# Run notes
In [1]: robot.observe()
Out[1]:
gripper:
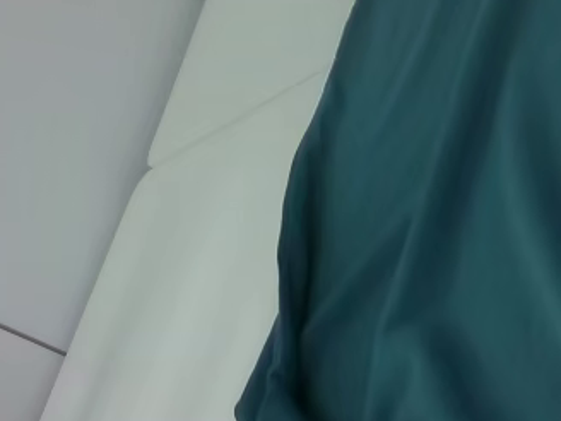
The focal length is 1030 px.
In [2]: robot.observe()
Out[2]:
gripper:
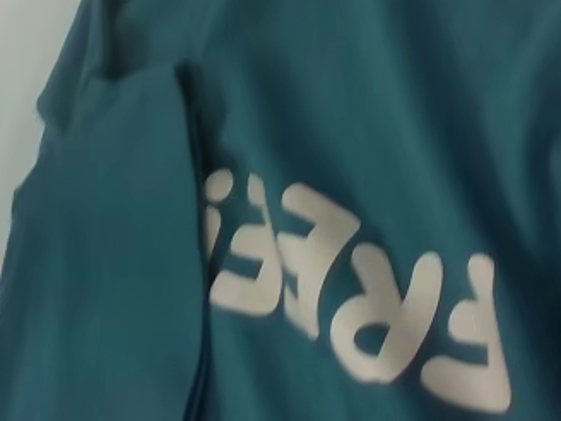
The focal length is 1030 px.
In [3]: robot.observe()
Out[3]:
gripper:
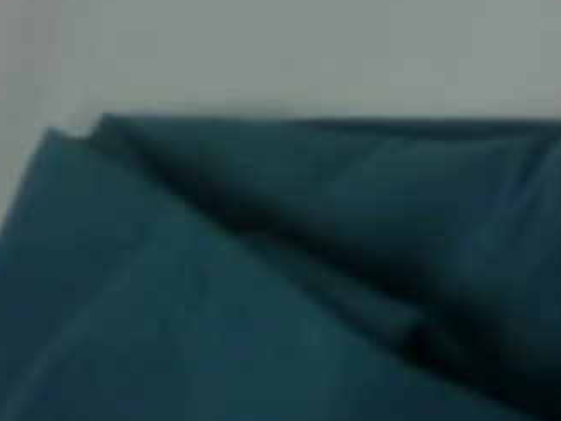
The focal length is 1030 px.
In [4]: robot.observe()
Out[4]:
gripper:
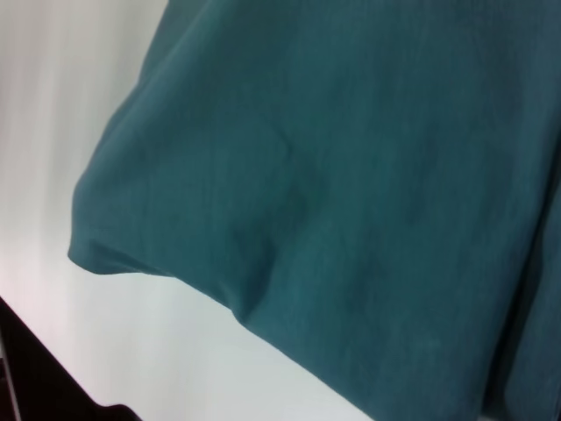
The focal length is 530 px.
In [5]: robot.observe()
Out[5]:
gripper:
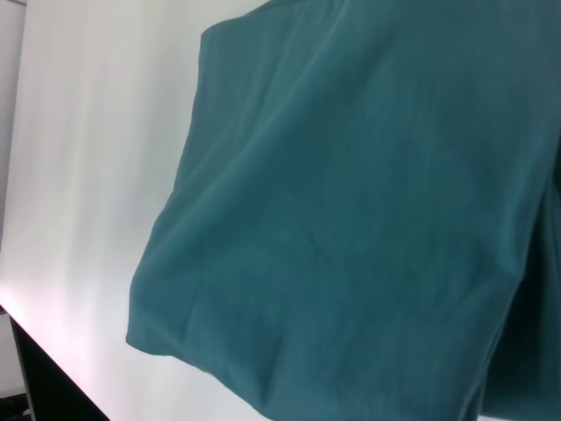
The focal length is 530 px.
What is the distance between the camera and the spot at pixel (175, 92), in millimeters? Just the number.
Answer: 445
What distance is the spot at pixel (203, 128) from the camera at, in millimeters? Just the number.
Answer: 393
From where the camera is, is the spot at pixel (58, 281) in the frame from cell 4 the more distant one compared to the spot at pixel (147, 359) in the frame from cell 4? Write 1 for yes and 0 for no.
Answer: 1
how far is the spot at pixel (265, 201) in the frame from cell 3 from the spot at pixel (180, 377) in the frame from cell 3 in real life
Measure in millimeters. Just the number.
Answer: 64
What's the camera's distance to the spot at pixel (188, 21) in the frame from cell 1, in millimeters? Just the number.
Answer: 1046
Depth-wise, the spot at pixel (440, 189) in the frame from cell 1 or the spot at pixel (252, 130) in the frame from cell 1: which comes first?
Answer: spot at pixel (440, 189) in the frame from cell 1
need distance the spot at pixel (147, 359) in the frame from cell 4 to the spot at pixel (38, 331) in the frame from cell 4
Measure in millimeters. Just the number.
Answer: 215
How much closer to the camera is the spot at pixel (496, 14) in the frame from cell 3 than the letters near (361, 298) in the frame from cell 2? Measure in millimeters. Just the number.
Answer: 54
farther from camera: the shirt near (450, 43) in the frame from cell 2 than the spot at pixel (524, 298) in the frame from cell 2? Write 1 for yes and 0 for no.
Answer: 1
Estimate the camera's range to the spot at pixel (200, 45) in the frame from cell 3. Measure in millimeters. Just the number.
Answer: 382
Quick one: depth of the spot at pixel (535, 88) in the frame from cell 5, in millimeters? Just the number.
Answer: 224
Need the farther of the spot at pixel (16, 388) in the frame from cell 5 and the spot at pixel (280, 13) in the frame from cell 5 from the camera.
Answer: spot at pixel (16, 388) in the frame from cell 5
